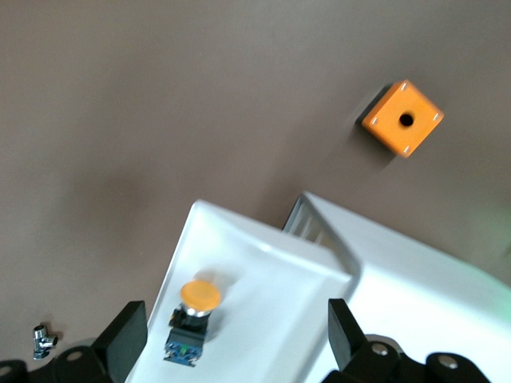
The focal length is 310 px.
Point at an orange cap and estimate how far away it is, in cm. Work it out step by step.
Position in the image: (201, 295)
Opposite edges: (180, 295), (220, 295)
Span in pixels = 220 - 180 = 40 px
Actual span ~ 3.7 cm
Distance = focal length * actual span / span in pixels = 310 * 3.7 / 40 = 28.7 cm
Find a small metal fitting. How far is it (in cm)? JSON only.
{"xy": [45, 342], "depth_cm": 57.0}
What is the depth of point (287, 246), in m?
0.274
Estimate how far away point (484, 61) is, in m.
0.464
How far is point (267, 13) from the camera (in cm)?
44.4
